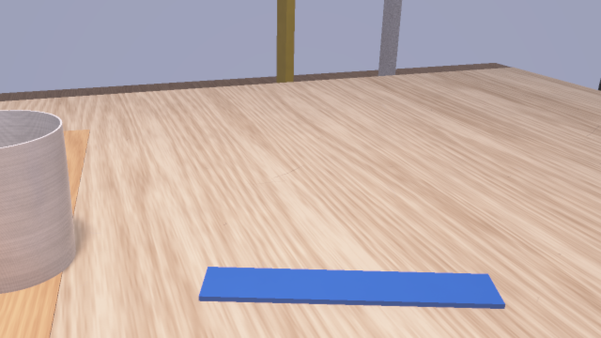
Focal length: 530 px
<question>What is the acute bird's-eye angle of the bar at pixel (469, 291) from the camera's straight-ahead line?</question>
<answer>Approx. 90 deg</answer>
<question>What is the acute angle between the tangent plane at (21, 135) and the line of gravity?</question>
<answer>Approx. 1 deg</answer>
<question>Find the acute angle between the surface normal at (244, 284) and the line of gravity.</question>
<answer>Approx. 0 deg</answer>
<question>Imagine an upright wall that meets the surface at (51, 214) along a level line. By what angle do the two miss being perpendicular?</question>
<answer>Approx. 88 deg</answer>
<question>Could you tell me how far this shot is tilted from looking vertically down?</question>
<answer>Approx. 68 deg</answer>
